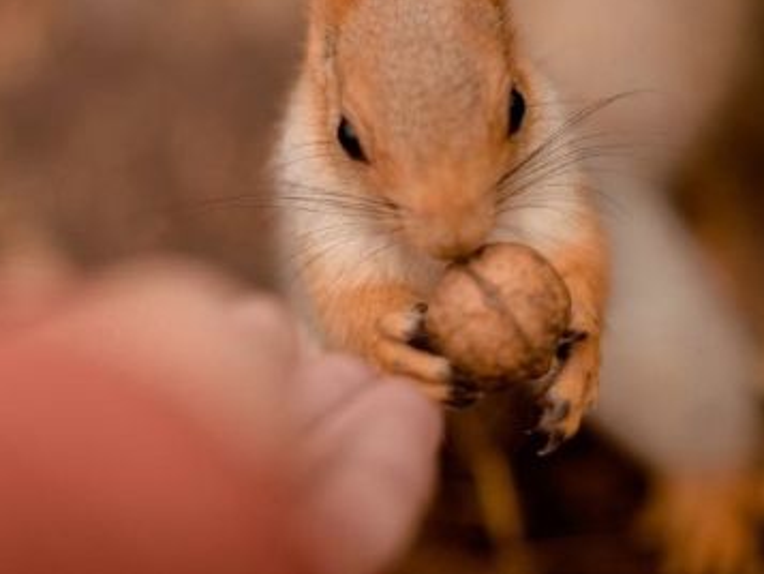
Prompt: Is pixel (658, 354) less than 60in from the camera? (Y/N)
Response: Y

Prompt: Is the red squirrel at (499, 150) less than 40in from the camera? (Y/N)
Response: Y

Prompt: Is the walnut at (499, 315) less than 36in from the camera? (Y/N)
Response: Y

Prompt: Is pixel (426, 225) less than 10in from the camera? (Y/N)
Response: N

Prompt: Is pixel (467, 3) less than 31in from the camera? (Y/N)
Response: Y

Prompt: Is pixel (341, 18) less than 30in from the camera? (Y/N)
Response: Y

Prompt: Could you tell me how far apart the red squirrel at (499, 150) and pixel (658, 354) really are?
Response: They're about 6.5in apart.

